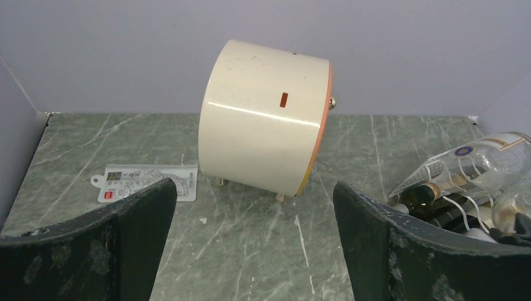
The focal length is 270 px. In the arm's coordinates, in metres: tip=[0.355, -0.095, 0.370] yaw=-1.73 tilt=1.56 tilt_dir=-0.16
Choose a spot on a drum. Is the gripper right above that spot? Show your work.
Drum: at (263, 135)
Where the gripper would land: below the image
Offset right in the image ~ 0.028 m
Offset up in the image ~ 0.172 m
Image right, in the arm's axes = (cos(yaw), sin(yaw)) = (cos(-1.73), sin(-1.73)) = (-0.159, -0.987)
Image up, in the arm's axes = (-sin(yaw), cos(yaw)) = (0.987, -0.159)
Move = offset right * image right + offset up * image up = 0.028 * (-0.159, -0.987) + 0.172 * (0.987, -0.159) = (0.165, -0.055) m
Target = tip + move = (0.355, -0.095) + (0.165, -0.055) = (0.520, -0.150) m
Distance to move = sqrt(0.165**2 + (-0.055)**2) = 0.174 m
Lined up (within 0.02 m)? 0.174 >= 0.02, so no
